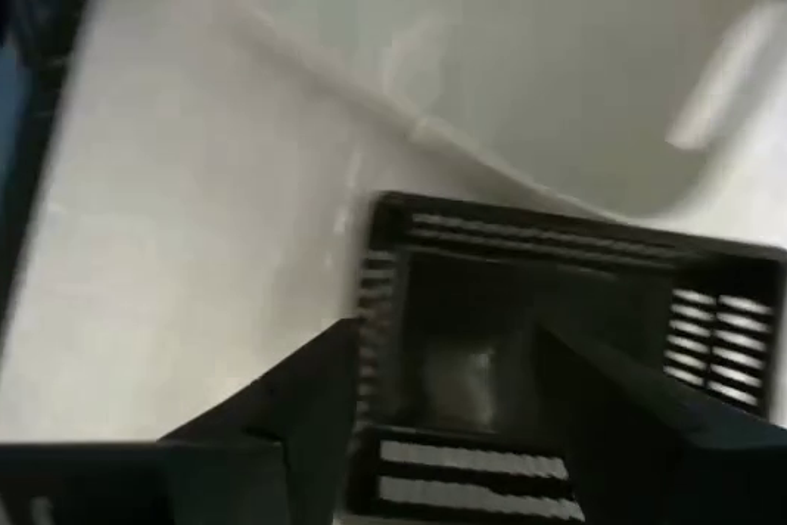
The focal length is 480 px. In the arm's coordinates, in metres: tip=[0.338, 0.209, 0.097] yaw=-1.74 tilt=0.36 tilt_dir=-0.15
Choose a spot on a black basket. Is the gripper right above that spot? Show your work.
Black basket: pixel (476, 267)
Going straight down, the gripper lands at: (441, 311)
Error right in the image ≈ 0.015 m
Error up in the image ≈ 0.019 m
Image right, in the arm's axes = (cos(yaw), sin(yaw)) = (cos(-1.74), sin(-1.74)) = (-0.168, -0.986)
Image up, in the arm's axes = (-sin(yaw), cos(yaw)) = (0.986, -0.168)
Move = error right × image right + error up × image up = 0.015 × (-0.168, -0.986) + 0.019 × (0.986, -0.168) = (0.016, -0.018) m
New position = tip + move = (0.338, 0.209) + (0.016, -0.018) = (0.354, 0.191) m
Distance to move = √(0.016² + (-0.018)²) = 0.024 m
Lined up (within 0.02 m)? 0.024 ≥ 0.02, so no
